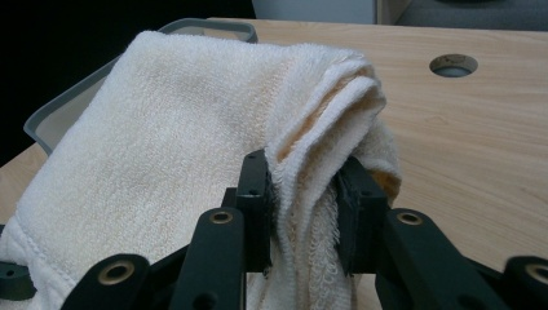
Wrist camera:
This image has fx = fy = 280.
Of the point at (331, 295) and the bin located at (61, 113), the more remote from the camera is the bin located at (61, 113).
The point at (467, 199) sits 8.8 inches from the camera.
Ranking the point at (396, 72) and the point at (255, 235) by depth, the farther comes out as the point at (396, 72).
